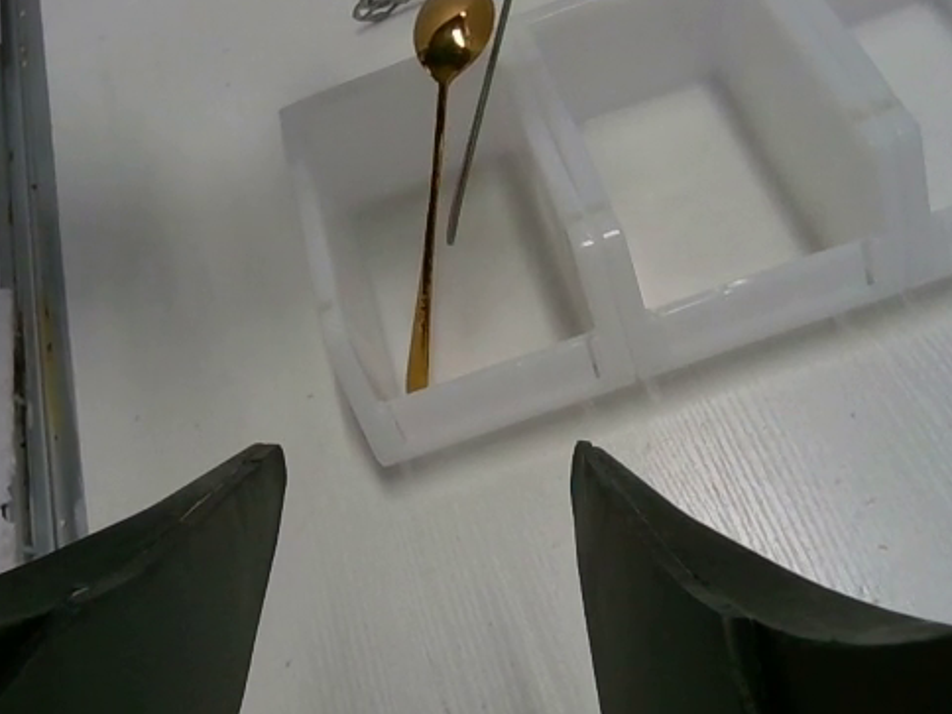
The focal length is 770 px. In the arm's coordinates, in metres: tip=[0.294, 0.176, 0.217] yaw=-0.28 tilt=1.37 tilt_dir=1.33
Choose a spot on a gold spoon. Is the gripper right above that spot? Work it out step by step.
Gold spoon: pixel (455, 18)
Going straight down, the gripper lands at: (544, 633)
Error right in the image: about -0.019 m
Error up in the image: about 0.268 m
Image right, in the arm's axes = (cos(yaw), sin(yaw)) = (cos(-0.28), sin(-0.28)) = (0.961, -0.276)
Image up, in the arm's axes = (-sin(yaw), cos(yaw)) = (0.276, 0.961)
Move = error right * image right + error up * image up = -0.019 * (0.961, -0.276) + 0.268 * (0.276, 0.961) = (0.056, 0.263) m
Goal = tip + move = (0.294, 0.176) + (0.056, 0.263) = (0.350, 0.439) m
Length of the move = sqrt(0.056^2 + 0.263^2) = 0.269 m
Lined up (within 0.02 m)? 0.269 >= 0.02, so no
